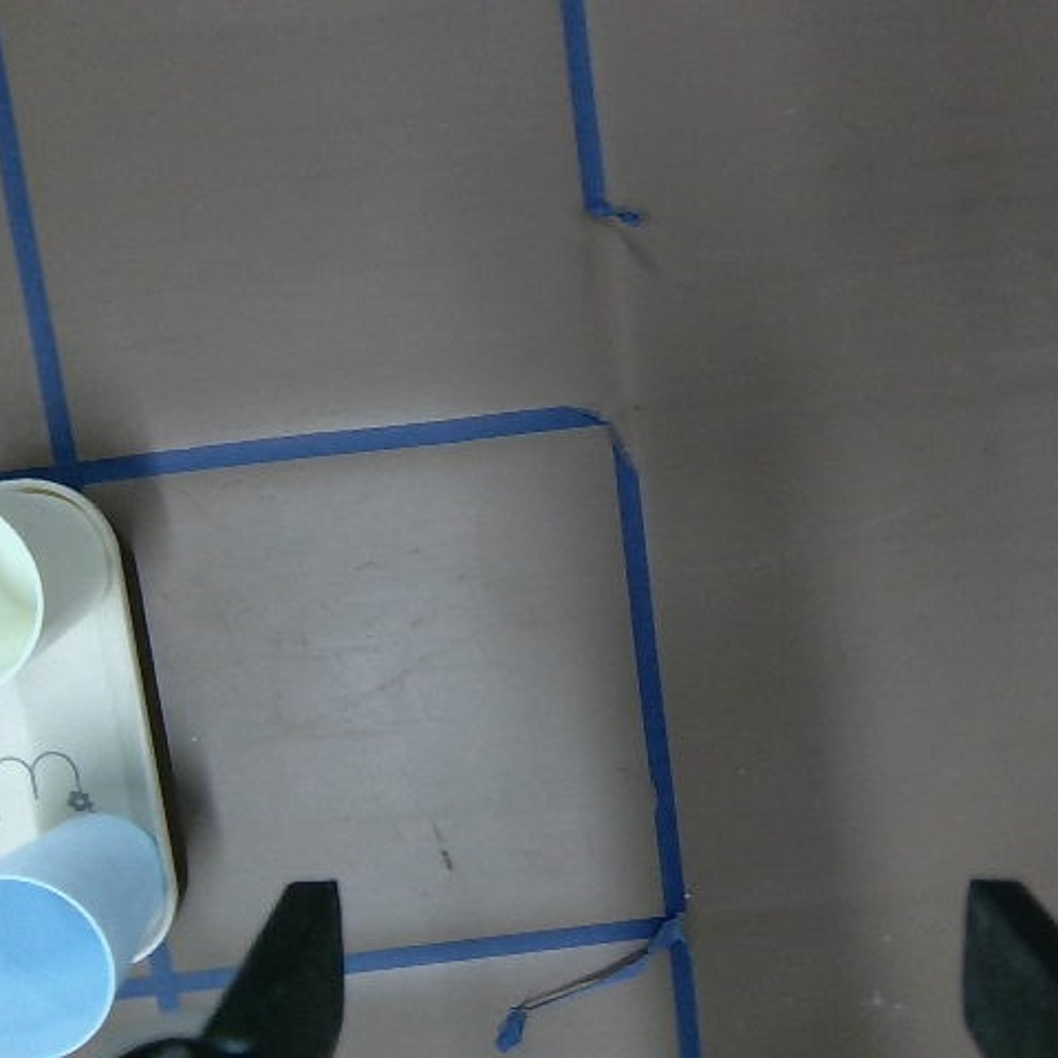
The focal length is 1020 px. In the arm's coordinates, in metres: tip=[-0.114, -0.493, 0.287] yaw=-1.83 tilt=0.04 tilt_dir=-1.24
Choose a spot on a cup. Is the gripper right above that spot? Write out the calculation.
Cup: pixel (20, 957)
Where the gripper would land: (595, 601)
Gap right in the picture ~ -0.245 m
Gap up in the picture ~ -0.141 m
Picture right, in the arm's axes = (cos(yaw), sin(yaw)) = (cos(-1.83), sin(-1.83)) = (-0.256, -0.967)
Picture up, in the arm's axes = (-sin(yaw), cos(yaw)) = (0.967, -0.256)
Move = gap right * picture right + gap up * picture up = -0.245 * (-0.256, -0.967) + (-0.141) * (0.967, -0.256) = (-0.074, 0.273) m
Goal = tip + move = (-0.114, -0.493) + (-0.074, 0.273) = (-0.188, -0.220) m
Length of the move = sqrt((-0.074)**2 + 0.273**2) = 0.283 m
Lined up (within 0.02 m)? 0.283 >= 0.02, so no
